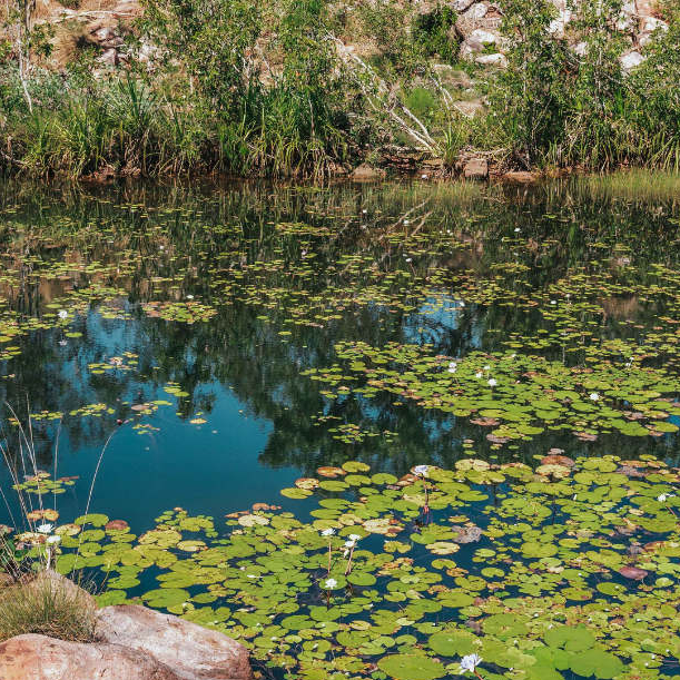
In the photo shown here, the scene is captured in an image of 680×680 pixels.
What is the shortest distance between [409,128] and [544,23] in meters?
2.76

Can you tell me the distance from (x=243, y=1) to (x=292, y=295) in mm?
7336

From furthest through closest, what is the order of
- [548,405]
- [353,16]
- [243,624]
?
[353,16] → [548,405] → [243,624]

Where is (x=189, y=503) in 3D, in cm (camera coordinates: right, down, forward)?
(-86, 92, 596)

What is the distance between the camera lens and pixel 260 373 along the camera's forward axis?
26.4 ft

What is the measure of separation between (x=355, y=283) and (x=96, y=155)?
23.4 ft

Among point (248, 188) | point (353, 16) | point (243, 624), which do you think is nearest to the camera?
point (243, 624)

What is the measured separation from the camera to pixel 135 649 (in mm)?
3758

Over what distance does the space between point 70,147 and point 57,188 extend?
2.37ft

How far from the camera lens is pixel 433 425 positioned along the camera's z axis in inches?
275

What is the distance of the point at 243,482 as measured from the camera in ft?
20.4

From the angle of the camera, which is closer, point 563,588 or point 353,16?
point 563,588

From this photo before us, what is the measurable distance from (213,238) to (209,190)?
10.9 feet

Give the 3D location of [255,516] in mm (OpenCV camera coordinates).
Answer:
(-459, 949, 5674)

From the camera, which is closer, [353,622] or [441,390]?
[353,622]

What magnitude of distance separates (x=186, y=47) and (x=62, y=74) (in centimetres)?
299

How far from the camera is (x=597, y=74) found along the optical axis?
54.3 feet

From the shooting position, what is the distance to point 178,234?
1233 centimetres

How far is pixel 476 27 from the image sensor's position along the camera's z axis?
21.4 m

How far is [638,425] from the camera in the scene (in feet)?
22.5

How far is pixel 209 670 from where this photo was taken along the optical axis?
4.10 meters

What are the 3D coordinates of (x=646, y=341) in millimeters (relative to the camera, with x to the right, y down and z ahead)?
(2578, 0, 8608)
